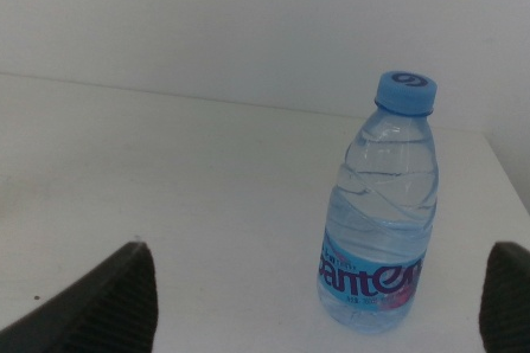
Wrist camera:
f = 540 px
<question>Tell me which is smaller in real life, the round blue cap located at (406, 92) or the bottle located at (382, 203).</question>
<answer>the round blue cap</answer>
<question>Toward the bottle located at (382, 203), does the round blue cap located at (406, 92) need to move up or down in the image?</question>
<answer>down</answer>
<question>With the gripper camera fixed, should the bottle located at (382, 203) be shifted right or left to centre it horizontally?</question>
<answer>left</answer>
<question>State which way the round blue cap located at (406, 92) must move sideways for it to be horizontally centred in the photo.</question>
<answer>left</answer>
